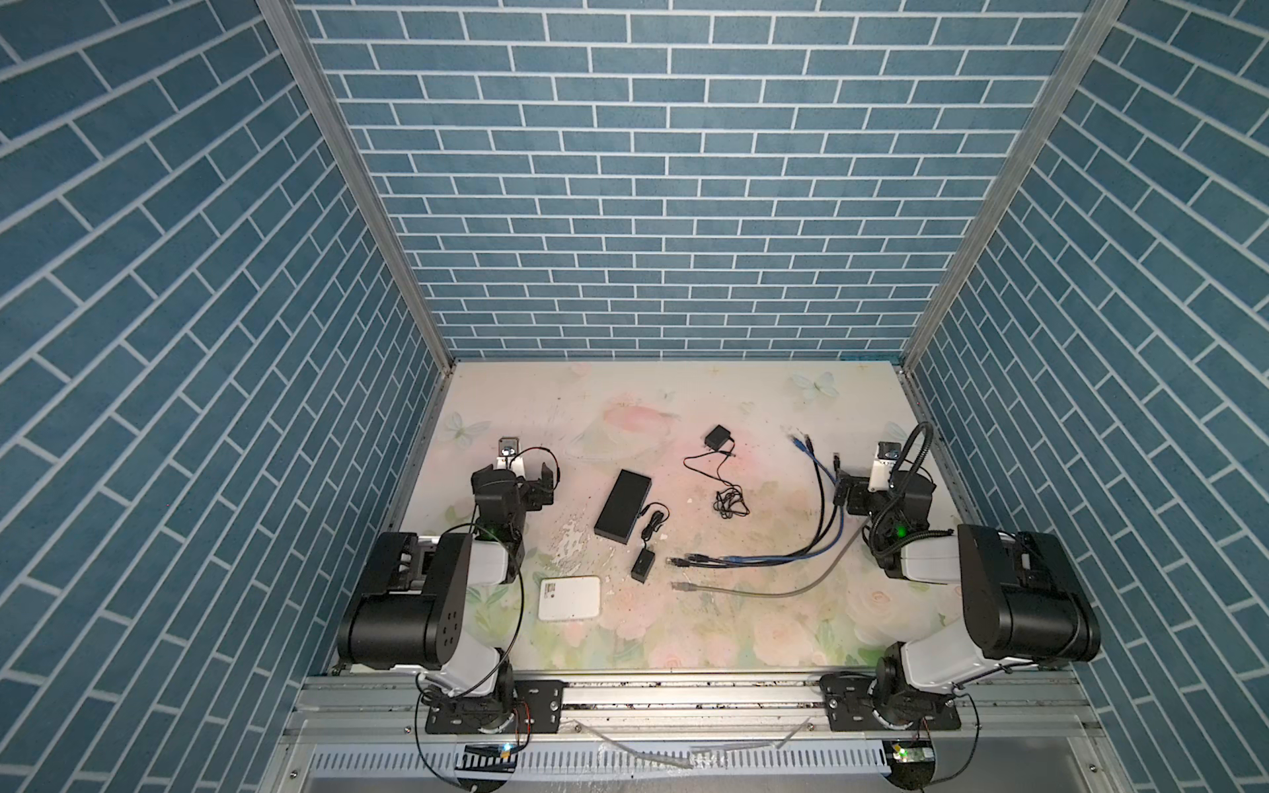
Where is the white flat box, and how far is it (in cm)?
(559, 597), 84.4 cm
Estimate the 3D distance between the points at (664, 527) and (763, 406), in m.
0.396
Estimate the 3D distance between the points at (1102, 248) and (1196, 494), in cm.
37.0
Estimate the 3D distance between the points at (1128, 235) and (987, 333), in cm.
31.5
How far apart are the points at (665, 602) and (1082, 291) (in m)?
0.850
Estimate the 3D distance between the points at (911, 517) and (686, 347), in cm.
68.5
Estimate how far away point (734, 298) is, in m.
1.134
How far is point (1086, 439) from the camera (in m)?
0.756
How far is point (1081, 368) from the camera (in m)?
0.771
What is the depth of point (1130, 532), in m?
0.686
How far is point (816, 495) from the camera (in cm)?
98.6
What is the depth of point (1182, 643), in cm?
62.2
